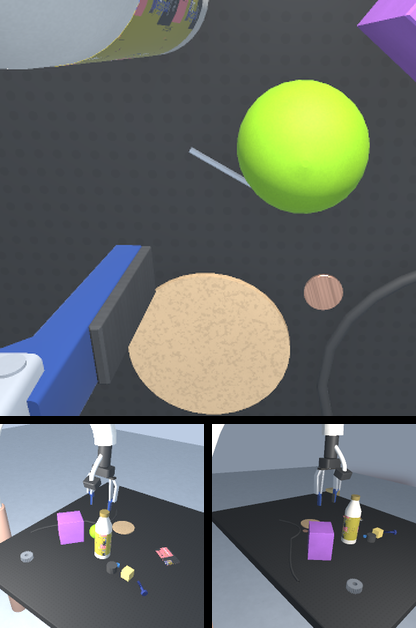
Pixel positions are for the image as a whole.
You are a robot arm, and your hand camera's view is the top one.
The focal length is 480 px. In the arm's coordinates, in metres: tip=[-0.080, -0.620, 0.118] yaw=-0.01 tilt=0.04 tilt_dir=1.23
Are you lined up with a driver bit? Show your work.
Driver bit: at (219, 165)
Spot straight below the gripper: (286, 178)
Offset right in the picture ~ -0.034 m
Offset up in the picture ~ -0.008 m (as if seen from straight overhead; perspective puts the point's pixel above the landing spot)
Picture right, in the arm's axes = (cos(yaw), sin(yaw)) = (cos(-0.01), sin(-0.01)) = (1.000, -0.010)
Picture up, in the arm's axes = (-sin(yaw), cos(yaw)) = (0.010, 1.000)
Move = offset right * picture right + offset up * picture up = -0.034 * (1.000, -0.010) + (-0.008) * (0.010, 1.000) = (-0.034, -0.008) m
Goal = tip + move = (-0.080, -0.620) + (-0.034, -0.008) = (-0.114, -0.628) m
Length of the move = sqrt((-0.034)**2 + (-0.008)**2) = 0.035 m
Lined up (within 0.02 m)? 0.035 >= 0.02, so no
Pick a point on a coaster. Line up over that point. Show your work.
Coaster: at (210, 344)
Spot straight below the gripper: (286, 178)
Offset right in the picture ~ -0.042 m
Offset up in the picture ~ -0.111 m
Picture right, in the arm's axes = (cos(yaw), sin(yaw)) = (cos(-0.01), sin(-0.01)) = (1.000, -0.010)
Picture up, in the arm's axes = (-sin(yaw), cos(yaw)) = (0.010, 1.000)
Move = offset right * picture right + offset up * picture up = -0.042 * (1.000, -0.010) + (-0.111) * (0.010, 1.000) = (-0.043, -0.111) m
Goal = tip + move = (-0.080, -0.620) + (-0.043, -0.111) = (-0.123, -0.731) m
Length of the move = sqrt((-0.043)**2 + (-0.111)**2) = 0.119 m
Already lined up (within 0.02 m)? 0.119 >= 0.02, so no
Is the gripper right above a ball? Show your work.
Ball: at (303, 147)
Spot straight below the gripper: (286, 178)
Offset right in the picture ~ 0.006 m
Offset up in the picture ~ 0.012 m
Picture right, in the arm's axes = (cos(yaw), sin(yaw)) = (cos(-0.01), sin(-0.01)) = (1.000, -0.010)
Picture up, in the arm's axes = (-sin(yaw), cos(yaw)) = (0.010, 1.000)
Move = offset right * picture right + offset up * picture up = 0.006 * (1.000, -0.010) + 0.012 * (0.010, 1.000) = (0.006, 0.012) m
Goal = tip + move = (-0.080, -0.620) + (0.006, 0.012) = (-0.074, -0.608) m
Length of the move = sqrt(0.006**2 + 0.012**2) = 0.013 m
Lined up (within 0.02 m)? 0.013 < 0.02, so yes
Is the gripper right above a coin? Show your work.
Coin: at (322, 291)
Spot straight below the gripper: (286, 178)
Offset right in the picture ~ 0.020 m
Offset up in the picture ~ -0.079 m
Picture right, in the arm's axes = (cos(yaw), sin(yaw)) = (cos(-0.01), sin(-0.01)) = (1.000, -0.010)
Picture up, in the arm's axes = (-sin(yaw), cos(yaw)) = (0.010, 1.000)
Move = offset right * picture right + offset up * picture up = 0.020 * (1.000, -0.010) + (-0.079) * (0.010, 1.000) = (0.019, -0.079) m
Goal = tip + move = (-0.080, -0.620) + (0.019, -0.079) = (-0.061, -0.699) m
Length of the move = sqrt(0.019**2 + (-0.079)**2) = 0.081 m
Lined up (within 0.02 m)? 0.081 >= 0.02, so no
